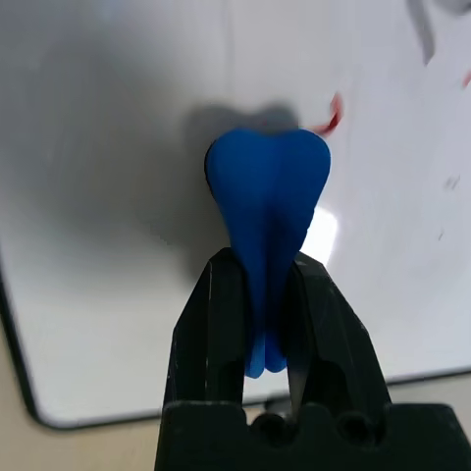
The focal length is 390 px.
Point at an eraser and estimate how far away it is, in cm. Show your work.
Location: (266, 206)
Edges: (267, 134), (267, 369)
Apparent size = 369 - 134 = 235 px
True size ≈ 6.8 cm
Distance from the camera = focal length * true size / apparent size = 390 * 6.8 / 235 = 11.3 cm
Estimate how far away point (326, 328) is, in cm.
8.8
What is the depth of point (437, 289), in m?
0.177
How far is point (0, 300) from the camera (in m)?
0.138
